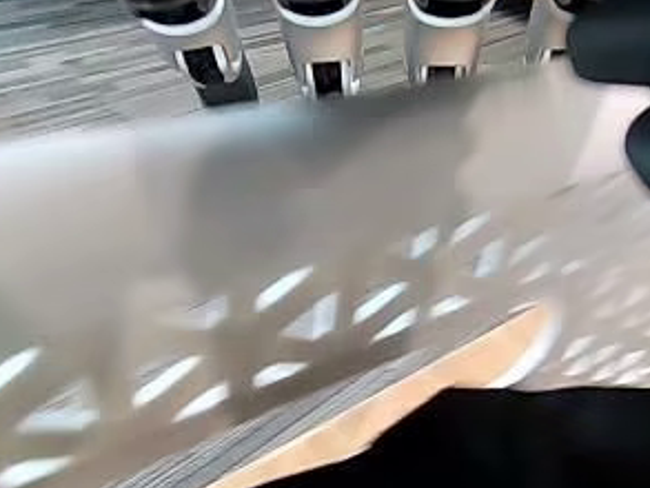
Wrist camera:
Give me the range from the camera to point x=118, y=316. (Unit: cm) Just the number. 12.5
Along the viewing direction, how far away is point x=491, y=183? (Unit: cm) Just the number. 15.0
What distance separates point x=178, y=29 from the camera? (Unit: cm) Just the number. 11.7
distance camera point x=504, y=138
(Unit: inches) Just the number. 5.9
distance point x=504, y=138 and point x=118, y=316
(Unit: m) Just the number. 0.086
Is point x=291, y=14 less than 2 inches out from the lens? No.
